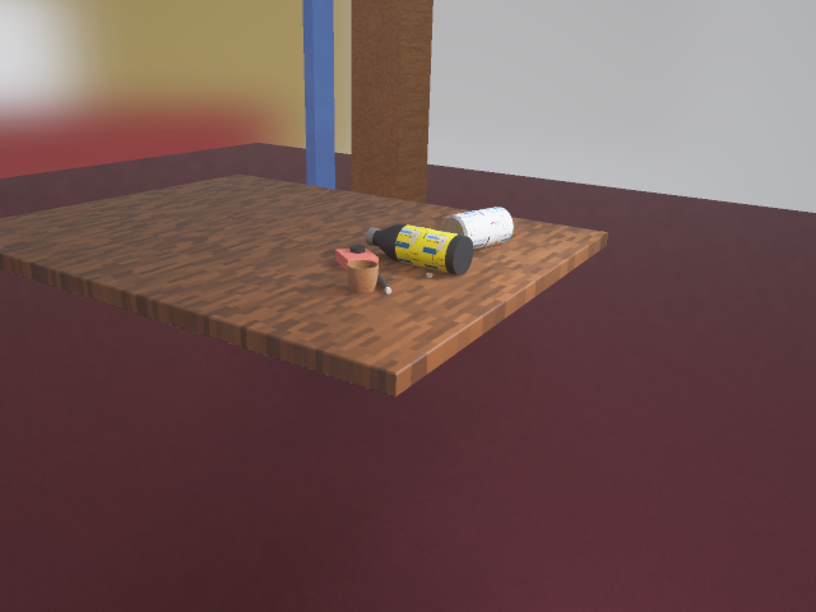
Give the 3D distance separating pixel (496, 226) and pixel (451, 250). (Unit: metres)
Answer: 0.188 metres
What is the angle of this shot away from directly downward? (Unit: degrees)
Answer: 69 degrees
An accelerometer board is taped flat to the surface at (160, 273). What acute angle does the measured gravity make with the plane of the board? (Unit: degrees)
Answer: 90 degrees
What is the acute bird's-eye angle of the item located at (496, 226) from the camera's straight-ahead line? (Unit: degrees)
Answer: 49 degrees
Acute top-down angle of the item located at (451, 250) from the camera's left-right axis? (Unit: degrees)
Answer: 35 degrees
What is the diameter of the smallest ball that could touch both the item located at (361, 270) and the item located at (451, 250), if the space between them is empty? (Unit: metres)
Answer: 0.099 metres
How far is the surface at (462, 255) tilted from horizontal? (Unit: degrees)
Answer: 90 degrees
